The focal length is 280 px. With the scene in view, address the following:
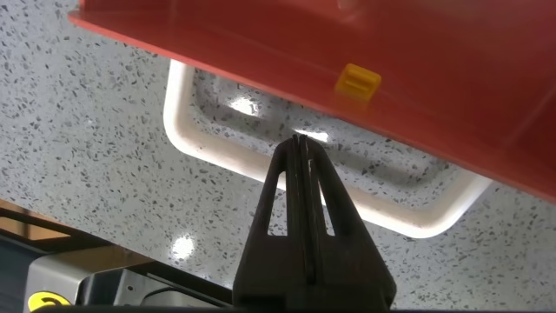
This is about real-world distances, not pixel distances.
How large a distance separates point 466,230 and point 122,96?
22.6cm

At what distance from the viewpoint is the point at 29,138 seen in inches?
7.32

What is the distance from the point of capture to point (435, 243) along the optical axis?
7.22 inches

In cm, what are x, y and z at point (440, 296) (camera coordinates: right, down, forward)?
(11.9, 10.0, 20.2)

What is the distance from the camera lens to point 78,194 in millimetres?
201

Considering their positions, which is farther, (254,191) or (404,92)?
(254,191)

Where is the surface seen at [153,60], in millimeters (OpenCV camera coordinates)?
(-67, -54, 154)

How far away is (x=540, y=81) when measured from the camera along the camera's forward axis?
0.443 ft

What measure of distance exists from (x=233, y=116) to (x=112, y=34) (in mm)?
83

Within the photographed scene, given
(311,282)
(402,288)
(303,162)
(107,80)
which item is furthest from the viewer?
(402,288)

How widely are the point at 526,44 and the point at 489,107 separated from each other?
3.0cm

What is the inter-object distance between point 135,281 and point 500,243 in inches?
13.11

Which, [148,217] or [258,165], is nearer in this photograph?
[258,165]

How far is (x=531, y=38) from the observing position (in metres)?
0.129

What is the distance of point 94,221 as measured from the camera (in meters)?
0.211

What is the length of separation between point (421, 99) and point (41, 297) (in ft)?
1.267

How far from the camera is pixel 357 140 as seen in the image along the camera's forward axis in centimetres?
16.0

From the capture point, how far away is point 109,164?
187 millimetres

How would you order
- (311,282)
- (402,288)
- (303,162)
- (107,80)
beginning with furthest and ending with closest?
(402,288) > (107,80) > (303,162) > (311,282)

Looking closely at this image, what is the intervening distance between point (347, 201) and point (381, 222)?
0.060m

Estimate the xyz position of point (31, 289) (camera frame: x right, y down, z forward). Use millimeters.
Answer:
(-248, 131, 283)

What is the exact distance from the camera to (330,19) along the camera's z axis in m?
0.135

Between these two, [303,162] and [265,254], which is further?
[303,162]
